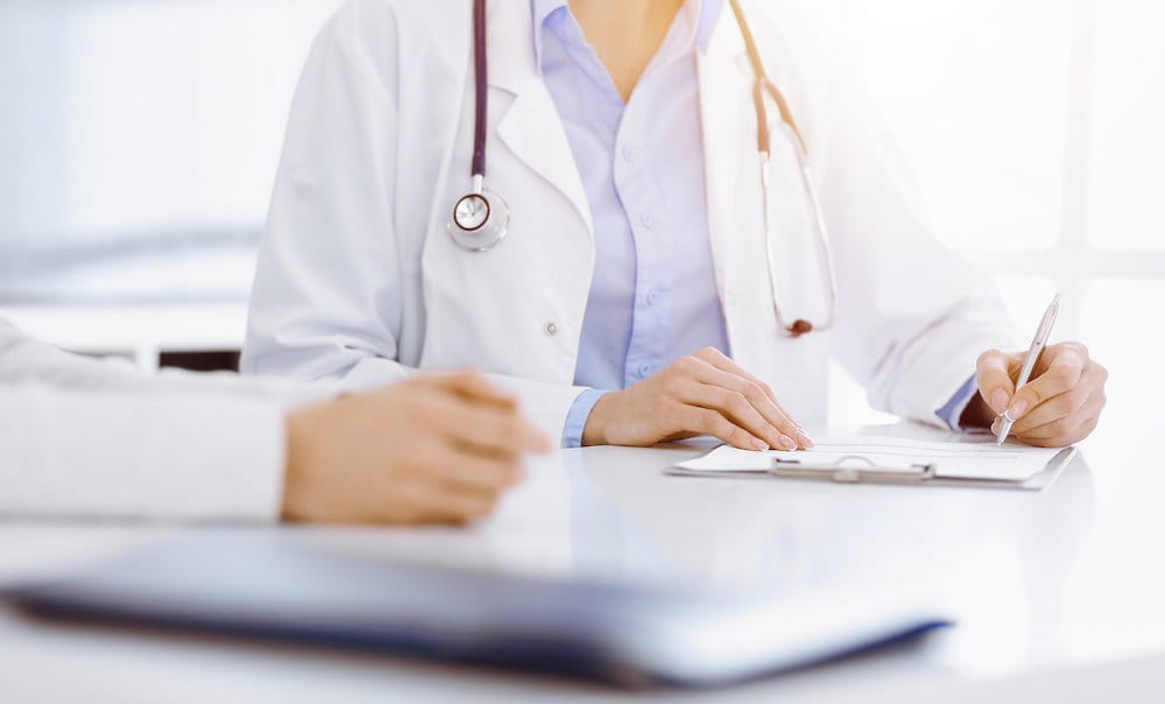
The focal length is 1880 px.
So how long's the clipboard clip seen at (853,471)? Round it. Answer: 0.1 m
